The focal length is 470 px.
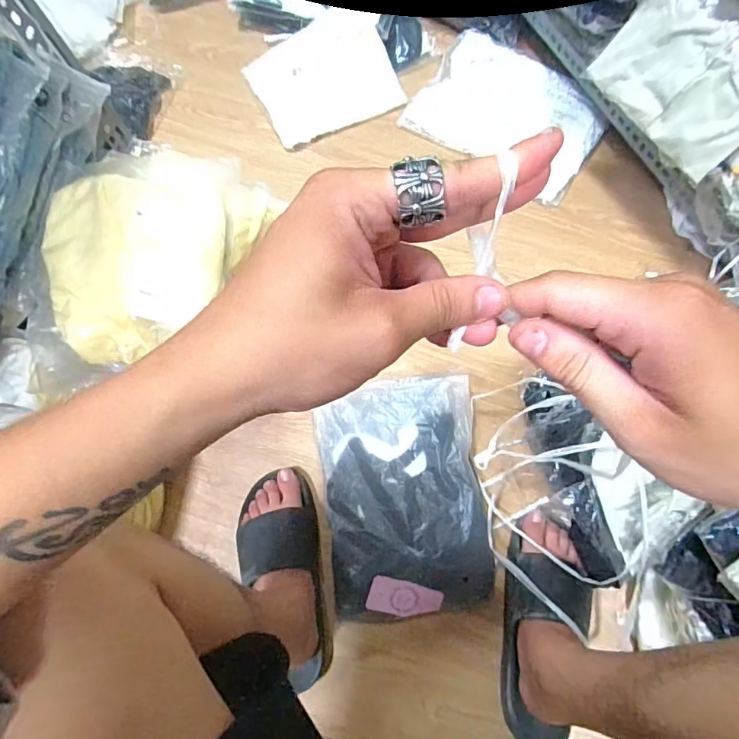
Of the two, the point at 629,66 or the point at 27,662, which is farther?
the point at 629,66

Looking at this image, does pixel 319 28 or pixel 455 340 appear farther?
pixel 319 28

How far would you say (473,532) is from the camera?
0.636 meters

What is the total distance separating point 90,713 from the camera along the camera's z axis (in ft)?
0.710

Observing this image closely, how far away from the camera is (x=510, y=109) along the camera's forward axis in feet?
2.733

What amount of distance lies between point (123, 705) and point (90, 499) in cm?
14.5

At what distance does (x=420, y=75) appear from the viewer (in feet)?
2.857

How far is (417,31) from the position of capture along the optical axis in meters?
0.879

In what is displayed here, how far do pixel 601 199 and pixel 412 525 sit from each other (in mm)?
625

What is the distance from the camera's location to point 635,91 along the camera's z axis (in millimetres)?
640

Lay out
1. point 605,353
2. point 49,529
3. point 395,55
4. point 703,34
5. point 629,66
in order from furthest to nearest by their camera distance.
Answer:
point 395,55
point 629,66
point 703,34
point 605,353
point 49,529

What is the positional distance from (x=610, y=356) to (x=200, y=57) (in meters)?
1.040

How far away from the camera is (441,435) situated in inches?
25.93

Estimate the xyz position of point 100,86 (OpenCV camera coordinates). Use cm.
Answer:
(-33.6, -35.3, 58.9)

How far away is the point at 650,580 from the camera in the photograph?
24.30 inches

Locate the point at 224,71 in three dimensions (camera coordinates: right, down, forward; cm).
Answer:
(-27.9, -57.2, 90.6)

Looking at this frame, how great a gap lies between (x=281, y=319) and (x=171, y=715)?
246mm

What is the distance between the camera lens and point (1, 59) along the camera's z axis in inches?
20.43

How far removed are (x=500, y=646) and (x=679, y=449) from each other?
585 millimetres

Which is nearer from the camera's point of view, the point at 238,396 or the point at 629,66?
the point at 238,396

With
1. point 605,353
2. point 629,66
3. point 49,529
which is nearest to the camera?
point 49,529

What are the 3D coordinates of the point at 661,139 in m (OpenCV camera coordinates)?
(0.394, -0.311, 0.636)

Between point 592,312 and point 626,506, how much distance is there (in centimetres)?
51.3
